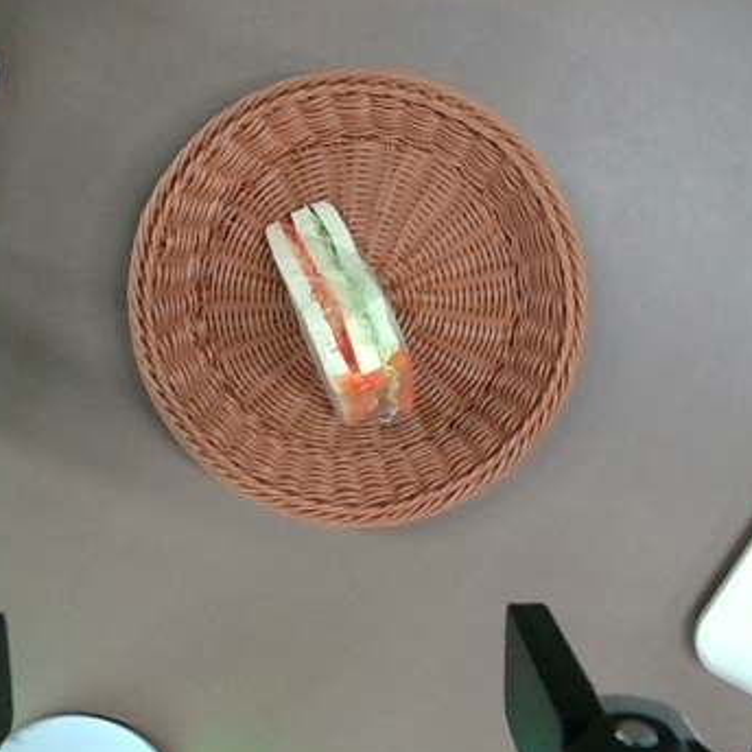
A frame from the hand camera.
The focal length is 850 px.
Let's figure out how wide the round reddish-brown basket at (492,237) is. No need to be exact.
12 inches
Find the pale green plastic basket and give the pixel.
pale green plastic basket not visible
